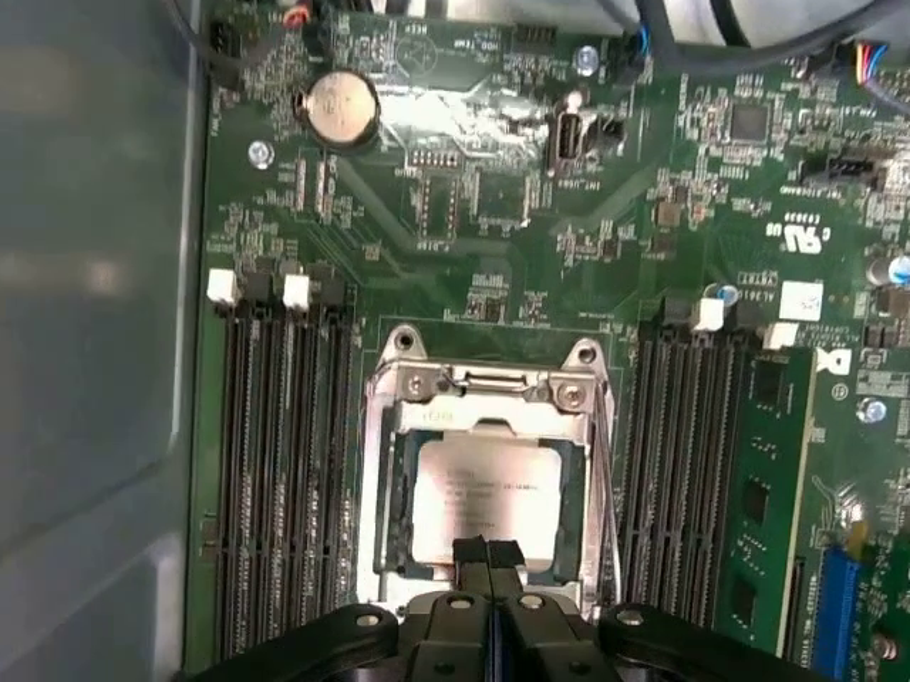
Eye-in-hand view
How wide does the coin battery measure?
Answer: 0.023 m.
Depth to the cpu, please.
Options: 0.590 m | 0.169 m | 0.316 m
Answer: 0.169 m
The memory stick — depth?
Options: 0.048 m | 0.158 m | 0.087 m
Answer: 0.158 m
